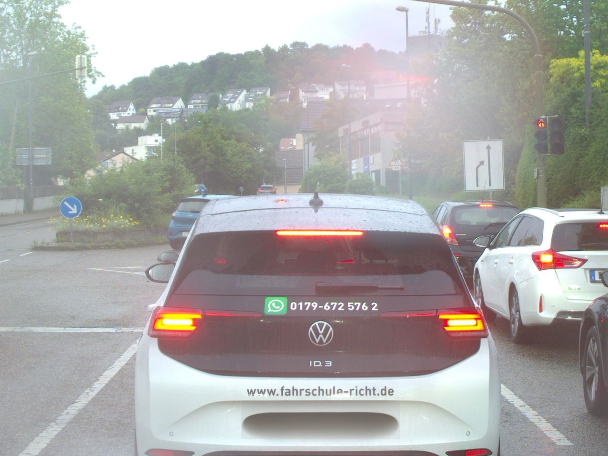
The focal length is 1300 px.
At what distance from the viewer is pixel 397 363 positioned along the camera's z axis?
230 inches

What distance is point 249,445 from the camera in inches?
225

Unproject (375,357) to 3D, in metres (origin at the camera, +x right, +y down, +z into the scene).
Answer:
(0.31, 0.57, 5.72)

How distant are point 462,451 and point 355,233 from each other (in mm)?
1073

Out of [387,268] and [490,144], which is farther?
[490,144]

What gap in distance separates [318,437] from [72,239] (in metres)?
30.8

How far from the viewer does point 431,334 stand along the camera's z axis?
5.85 m

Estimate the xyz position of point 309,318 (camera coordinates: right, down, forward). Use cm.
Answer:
(2, 40, 577)

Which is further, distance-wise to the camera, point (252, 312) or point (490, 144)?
point (490, 144)

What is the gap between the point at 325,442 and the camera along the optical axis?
5710mm

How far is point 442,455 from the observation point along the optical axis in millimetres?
5760

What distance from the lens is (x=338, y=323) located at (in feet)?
18.8

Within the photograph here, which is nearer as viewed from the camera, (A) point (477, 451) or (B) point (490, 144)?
(A) point (477, 451)

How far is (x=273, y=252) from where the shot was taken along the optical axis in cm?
594

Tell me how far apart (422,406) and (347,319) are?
50cm

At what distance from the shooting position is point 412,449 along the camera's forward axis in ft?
18.8

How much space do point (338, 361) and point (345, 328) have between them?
156mm

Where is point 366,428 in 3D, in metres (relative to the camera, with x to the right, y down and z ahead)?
(0.27, 0.88, 5.73)

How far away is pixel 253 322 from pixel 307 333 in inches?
9.7

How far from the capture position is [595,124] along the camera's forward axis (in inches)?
1265

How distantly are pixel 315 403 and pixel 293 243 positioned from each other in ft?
2.43
